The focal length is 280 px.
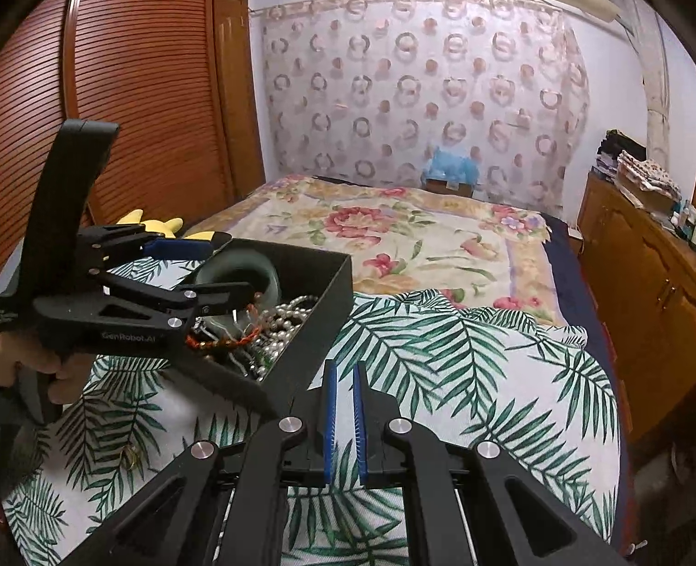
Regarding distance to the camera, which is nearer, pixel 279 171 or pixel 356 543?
pixel 356 543

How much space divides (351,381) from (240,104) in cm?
222.9

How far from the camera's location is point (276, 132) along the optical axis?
2.032 meters

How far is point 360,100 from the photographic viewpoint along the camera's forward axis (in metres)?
1.677

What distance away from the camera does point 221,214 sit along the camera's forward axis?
1.097 metres

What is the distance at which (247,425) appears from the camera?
0.170 meters

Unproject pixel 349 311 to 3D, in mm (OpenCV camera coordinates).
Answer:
(2, 25, 250)

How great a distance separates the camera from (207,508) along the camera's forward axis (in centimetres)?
4.6

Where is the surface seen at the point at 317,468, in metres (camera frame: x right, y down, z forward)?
(-0.008, 0.049, 0.064)

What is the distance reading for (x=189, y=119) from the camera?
36.59 inches

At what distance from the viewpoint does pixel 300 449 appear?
0.229 ft

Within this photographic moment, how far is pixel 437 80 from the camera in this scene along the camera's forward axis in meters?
1.426

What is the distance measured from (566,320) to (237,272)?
774mm

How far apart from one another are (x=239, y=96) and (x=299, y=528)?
2.330 meters

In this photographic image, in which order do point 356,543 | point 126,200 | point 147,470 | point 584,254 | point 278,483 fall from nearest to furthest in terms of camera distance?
point 278,483 < point 356,543 < point 147,470 < point 126,200 < point 584,254

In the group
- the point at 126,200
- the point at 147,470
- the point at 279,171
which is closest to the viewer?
the point at 147,470

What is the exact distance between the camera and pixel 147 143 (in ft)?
2.554

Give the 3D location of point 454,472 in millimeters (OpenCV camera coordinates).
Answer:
(30, 52, 62)

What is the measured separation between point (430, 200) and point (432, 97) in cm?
93.1

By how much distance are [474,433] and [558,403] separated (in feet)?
0.262

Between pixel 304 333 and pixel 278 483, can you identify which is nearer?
pixel 278 483

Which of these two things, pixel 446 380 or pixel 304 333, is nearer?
pixel 304 333
